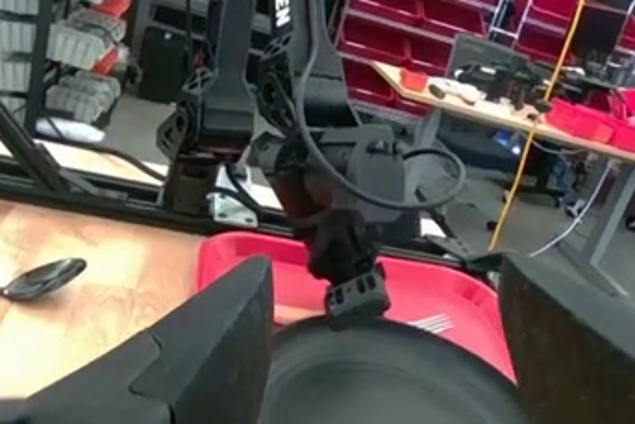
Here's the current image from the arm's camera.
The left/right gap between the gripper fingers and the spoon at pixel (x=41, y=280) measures 24 centimetres to the left.
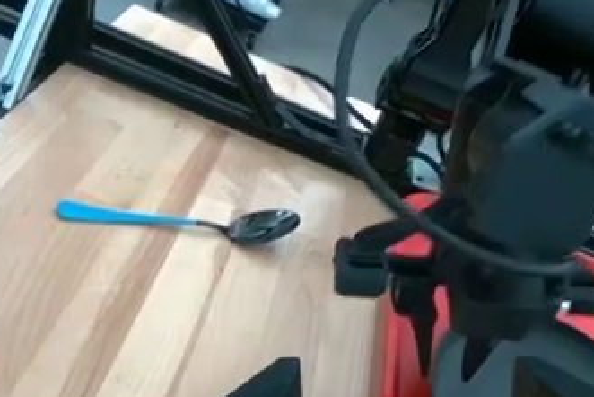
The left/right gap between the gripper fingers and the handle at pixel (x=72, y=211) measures 23 centimetres to the left.
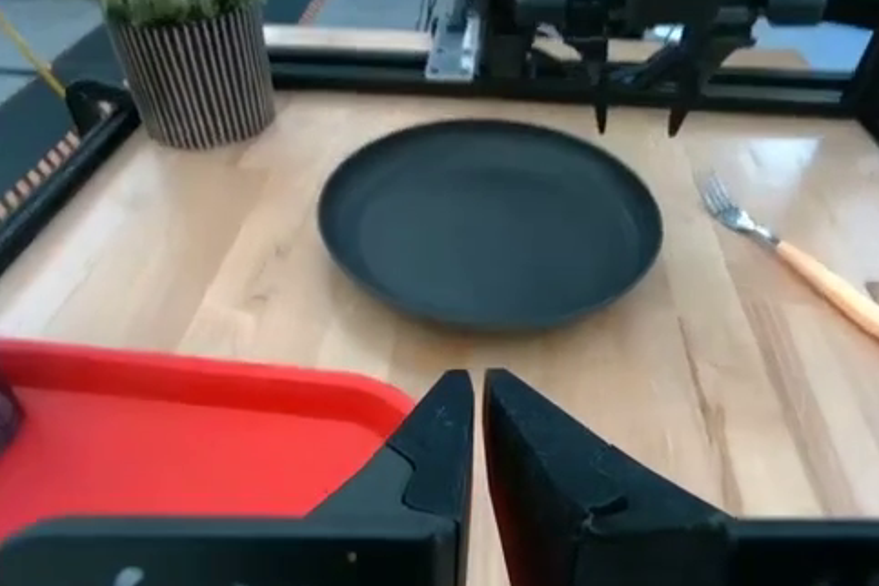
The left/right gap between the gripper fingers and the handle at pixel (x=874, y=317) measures 29 centimetres to the right.
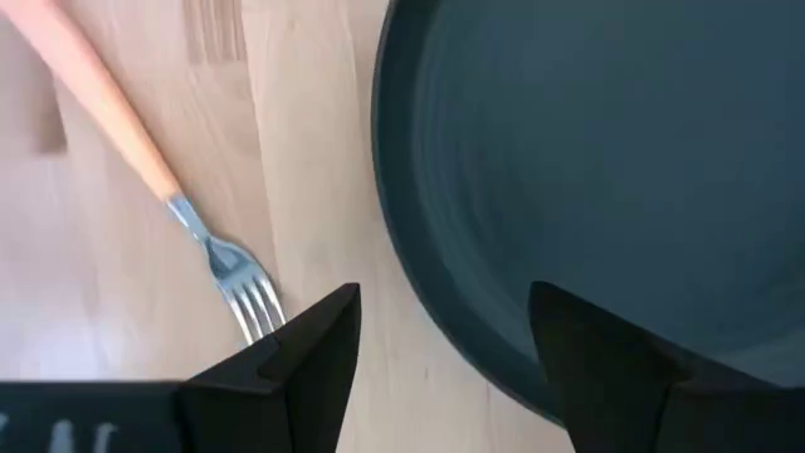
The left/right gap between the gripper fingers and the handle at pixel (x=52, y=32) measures 16 centimetres to the left.
